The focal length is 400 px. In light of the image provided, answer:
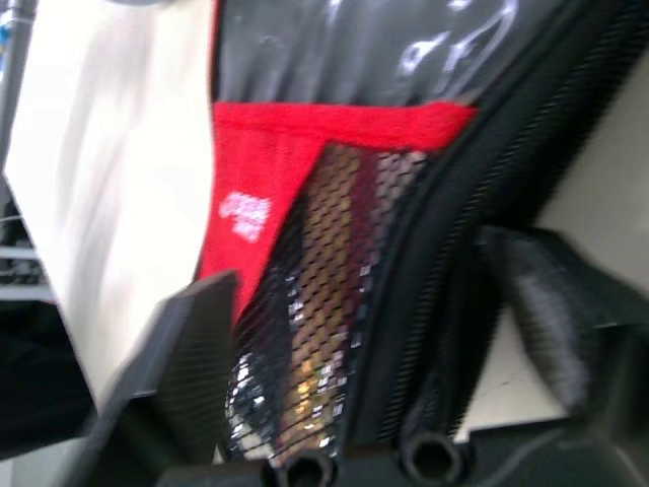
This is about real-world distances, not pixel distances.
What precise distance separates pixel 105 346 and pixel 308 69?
0.247 metres

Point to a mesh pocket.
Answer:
[325,264]

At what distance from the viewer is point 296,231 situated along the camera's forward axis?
128mm

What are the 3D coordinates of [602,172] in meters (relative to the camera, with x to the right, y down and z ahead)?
(0.068, -0.017, 0.094)

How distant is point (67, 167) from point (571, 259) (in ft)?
1.432

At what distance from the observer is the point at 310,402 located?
0.111 m

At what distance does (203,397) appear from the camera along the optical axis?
0.075 metres

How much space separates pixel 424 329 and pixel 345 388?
2.7 cm

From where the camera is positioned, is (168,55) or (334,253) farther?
(168,55)

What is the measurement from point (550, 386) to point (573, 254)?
25mm

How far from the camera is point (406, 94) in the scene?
113mm

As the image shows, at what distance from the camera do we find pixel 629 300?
0.064 m

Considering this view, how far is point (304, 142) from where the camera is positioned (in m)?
0.131

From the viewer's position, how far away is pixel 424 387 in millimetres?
92

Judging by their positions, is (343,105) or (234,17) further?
(234,17)

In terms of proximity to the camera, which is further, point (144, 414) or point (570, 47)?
point (570, 47)

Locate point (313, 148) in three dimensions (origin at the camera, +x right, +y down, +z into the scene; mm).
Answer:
(-2, -30, 128)

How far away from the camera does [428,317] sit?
0.292ft
